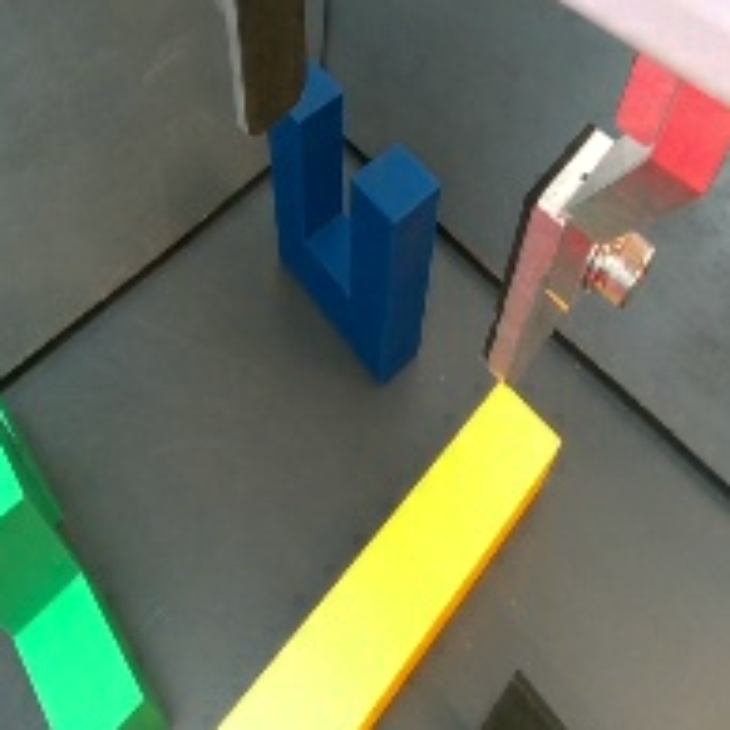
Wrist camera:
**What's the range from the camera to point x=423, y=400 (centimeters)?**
34.1 centimeters

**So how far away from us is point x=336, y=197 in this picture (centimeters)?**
34.2 centimeters

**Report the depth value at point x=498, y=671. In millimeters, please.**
278 millimeters

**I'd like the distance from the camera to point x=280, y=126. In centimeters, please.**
30.4 centimeters

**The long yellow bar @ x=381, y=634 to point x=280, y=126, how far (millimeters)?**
193 millimeters

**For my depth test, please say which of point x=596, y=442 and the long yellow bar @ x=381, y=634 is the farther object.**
Point x=596, y=442

